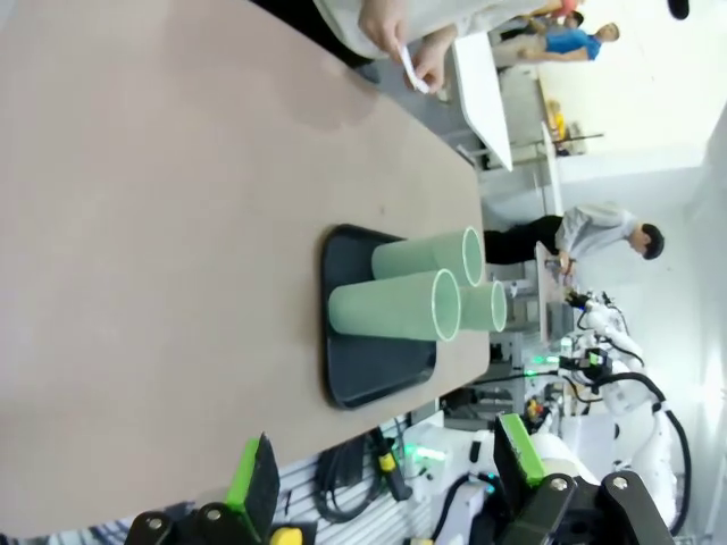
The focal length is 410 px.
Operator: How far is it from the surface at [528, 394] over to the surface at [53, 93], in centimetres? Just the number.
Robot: 244.3
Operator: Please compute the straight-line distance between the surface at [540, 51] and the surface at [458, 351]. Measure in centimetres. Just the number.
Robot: 296.3
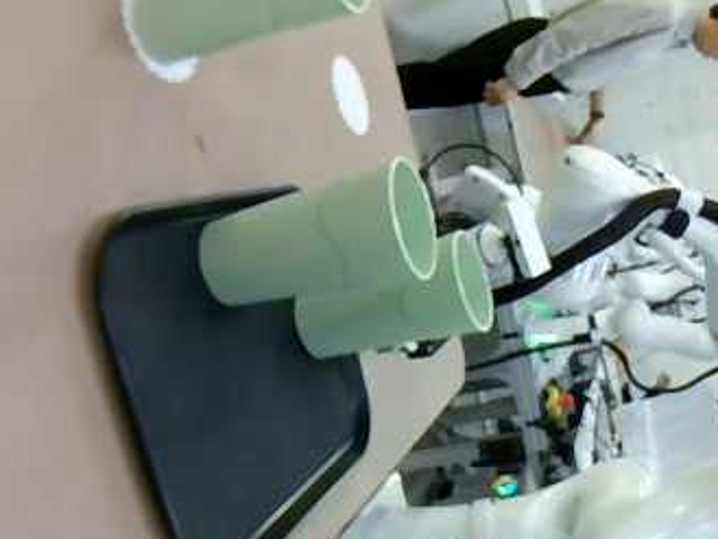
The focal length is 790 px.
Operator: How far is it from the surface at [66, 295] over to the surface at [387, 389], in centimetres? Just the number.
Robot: 47.9
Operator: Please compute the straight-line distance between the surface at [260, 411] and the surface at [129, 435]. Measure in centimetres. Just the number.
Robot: 15.9
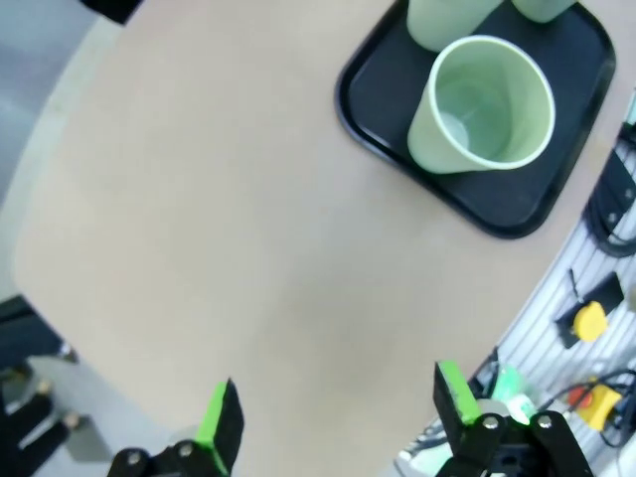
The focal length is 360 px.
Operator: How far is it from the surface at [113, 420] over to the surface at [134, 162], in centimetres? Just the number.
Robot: 165.8
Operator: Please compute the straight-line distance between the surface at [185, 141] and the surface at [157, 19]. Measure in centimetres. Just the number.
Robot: 17.3
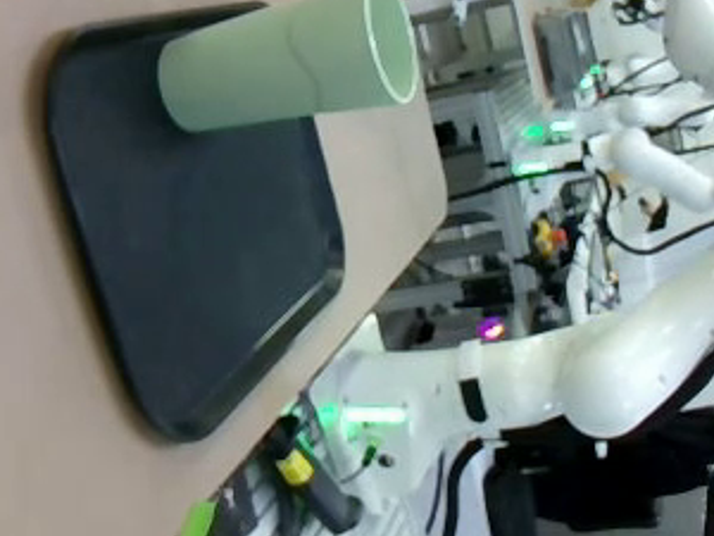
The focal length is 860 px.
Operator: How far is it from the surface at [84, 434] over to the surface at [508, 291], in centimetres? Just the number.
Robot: 212.0
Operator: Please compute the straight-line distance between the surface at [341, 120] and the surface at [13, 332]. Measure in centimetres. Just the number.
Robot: 50.1
